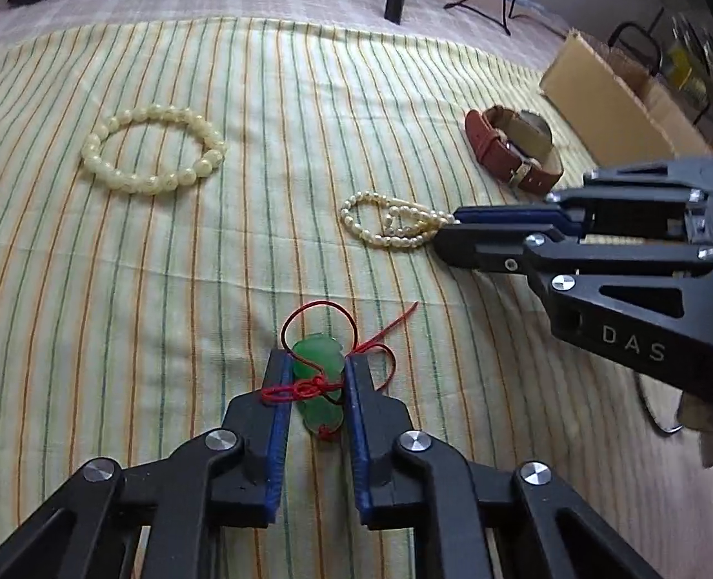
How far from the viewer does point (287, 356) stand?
11.5 cm

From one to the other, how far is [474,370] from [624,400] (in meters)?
0.094

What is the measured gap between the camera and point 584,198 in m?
0.138

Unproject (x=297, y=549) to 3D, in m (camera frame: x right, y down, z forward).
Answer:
(-0.015, 0.077, 0.098)

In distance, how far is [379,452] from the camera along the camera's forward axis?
0.259 feet

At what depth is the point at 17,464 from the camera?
3.04 inches

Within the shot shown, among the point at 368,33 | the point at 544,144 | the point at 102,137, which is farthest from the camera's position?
the point at 368,33

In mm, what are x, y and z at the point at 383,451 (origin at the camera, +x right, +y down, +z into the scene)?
(6, 34, 80)

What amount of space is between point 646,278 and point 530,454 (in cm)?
7.9

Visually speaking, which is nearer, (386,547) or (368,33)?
(386,547)

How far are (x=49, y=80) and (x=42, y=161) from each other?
0.069 meters

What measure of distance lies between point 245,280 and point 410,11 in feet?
1.063

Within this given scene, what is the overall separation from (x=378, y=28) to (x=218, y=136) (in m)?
0.187

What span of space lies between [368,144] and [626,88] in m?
0.199

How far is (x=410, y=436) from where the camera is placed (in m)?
0.082

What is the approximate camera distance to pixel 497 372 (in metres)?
0.144

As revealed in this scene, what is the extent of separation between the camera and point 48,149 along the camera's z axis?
0.126 metres

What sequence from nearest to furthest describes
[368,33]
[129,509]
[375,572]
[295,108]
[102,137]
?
[129,509], [375,572], [102,137], [295,108], [368,33]

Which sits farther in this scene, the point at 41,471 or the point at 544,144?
the point at 544,144

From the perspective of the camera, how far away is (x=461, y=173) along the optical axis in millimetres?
193

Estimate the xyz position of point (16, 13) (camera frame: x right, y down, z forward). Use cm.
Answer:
(-26.4, -21.7, 16.6)

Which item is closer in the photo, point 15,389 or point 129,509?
point 129,509

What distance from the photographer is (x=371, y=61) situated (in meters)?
0.226
